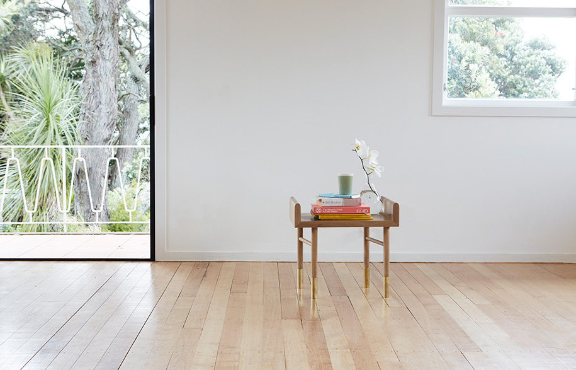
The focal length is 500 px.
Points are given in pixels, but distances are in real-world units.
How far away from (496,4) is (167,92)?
7.72 ft

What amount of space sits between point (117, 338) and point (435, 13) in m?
2.77

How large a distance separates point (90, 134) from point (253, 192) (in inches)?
113

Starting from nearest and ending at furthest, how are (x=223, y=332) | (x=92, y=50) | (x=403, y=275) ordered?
(x=223, y=332)
(x=403, y=275)
(x=92, y=50)

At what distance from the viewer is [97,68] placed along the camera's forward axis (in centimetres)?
546

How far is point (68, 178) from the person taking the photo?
5070mm

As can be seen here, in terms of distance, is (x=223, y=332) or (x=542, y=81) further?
(x=542, y=81)

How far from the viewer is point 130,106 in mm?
5586

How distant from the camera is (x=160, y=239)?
11.3 feet

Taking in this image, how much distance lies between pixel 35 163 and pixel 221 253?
8.28ft

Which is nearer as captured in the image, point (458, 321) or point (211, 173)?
point (458, 321)

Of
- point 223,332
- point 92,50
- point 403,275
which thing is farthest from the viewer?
point 92,50

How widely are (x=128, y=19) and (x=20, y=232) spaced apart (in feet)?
8.16

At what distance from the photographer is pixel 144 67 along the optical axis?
5551mm

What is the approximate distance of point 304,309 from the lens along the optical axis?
8.02 ft

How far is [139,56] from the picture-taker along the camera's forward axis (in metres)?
5.53

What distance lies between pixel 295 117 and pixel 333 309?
1455mm

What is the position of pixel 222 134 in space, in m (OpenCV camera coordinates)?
(-0.45, -0.34, 3.41)

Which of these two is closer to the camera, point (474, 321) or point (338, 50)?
point (474, 321)

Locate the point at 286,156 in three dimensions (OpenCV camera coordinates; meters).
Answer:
(-0.01, -0.19, 3.43)

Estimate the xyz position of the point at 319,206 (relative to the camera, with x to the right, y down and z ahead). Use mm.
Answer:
(164, 112, 2598)

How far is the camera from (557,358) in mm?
1871

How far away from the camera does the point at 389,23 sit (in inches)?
132
